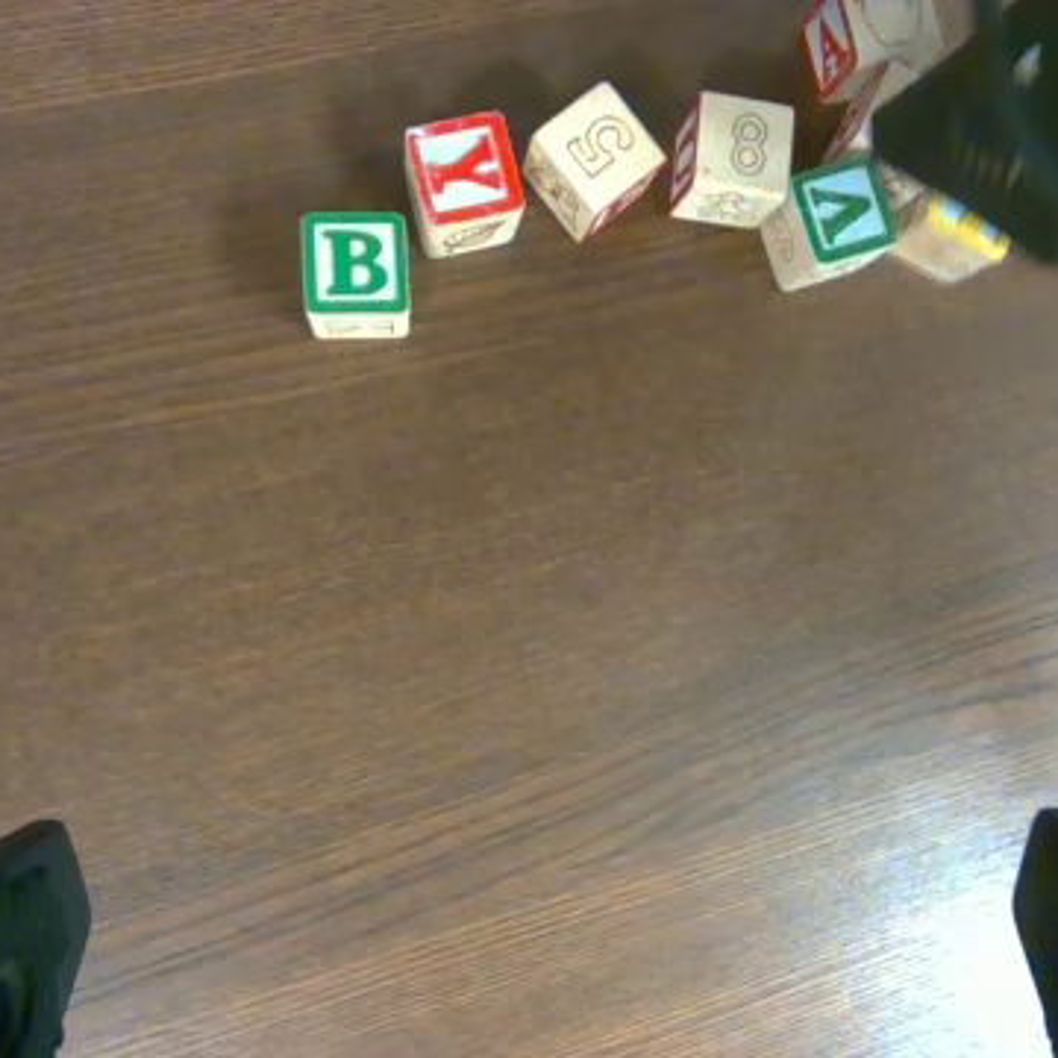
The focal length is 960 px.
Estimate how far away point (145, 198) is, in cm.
29.6
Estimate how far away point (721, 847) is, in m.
0.318
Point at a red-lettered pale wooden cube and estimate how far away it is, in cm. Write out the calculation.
Position in the image: (459, 160)
Opposite edges: (451, 118), (477, 248)
Span in pixels = sqrt((477 - 451)**2 + (248 - 118)**2) = 133 px
Real span ~ 3.8 cm
Distance = focal length * real span / span in pixels = 960 * 3.8 / 133 = 27.4 cm
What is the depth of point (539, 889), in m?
0.308
